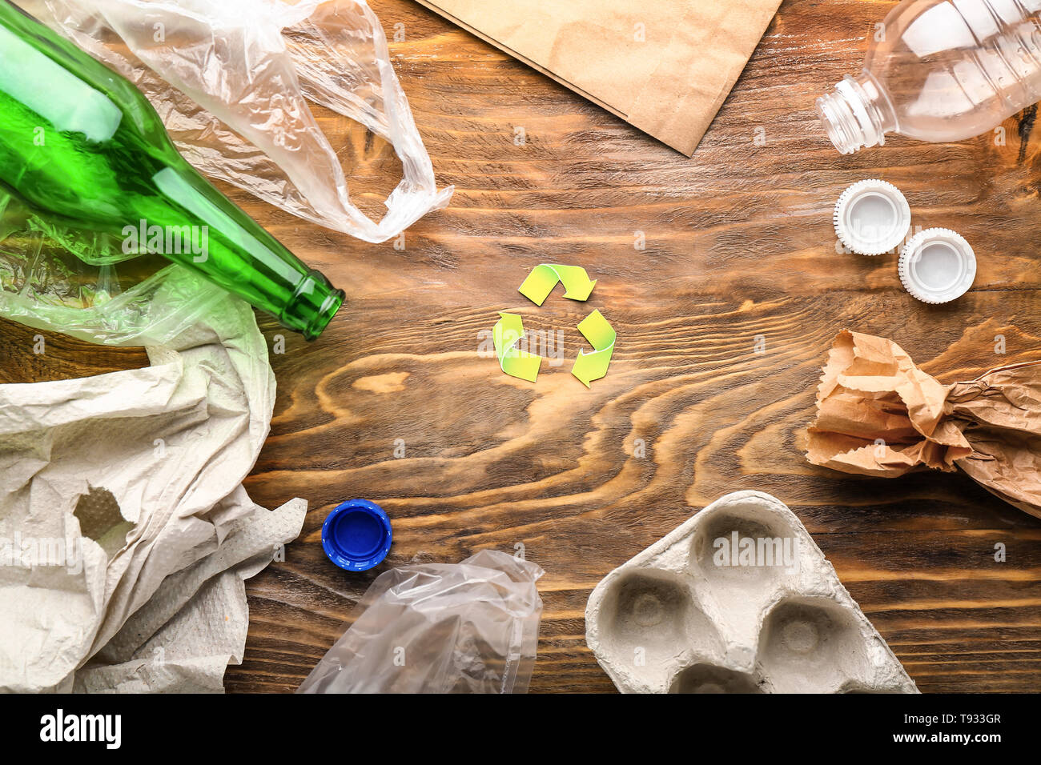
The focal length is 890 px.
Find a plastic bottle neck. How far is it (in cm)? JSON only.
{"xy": [857, 114], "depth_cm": 34.8}
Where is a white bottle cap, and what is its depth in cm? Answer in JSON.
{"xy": [937, 266], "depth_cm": 36.6}
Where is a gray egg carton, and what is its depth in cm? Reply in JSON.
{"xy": [738, 613], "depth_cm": 32.6}
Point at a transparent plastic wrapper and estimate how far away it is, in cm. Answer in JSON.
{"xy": [440, 630], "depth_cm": 34.4}
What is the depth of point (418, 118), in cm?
36.5
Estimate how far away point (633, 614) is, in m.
0.342
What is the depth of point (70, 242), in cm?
33.8
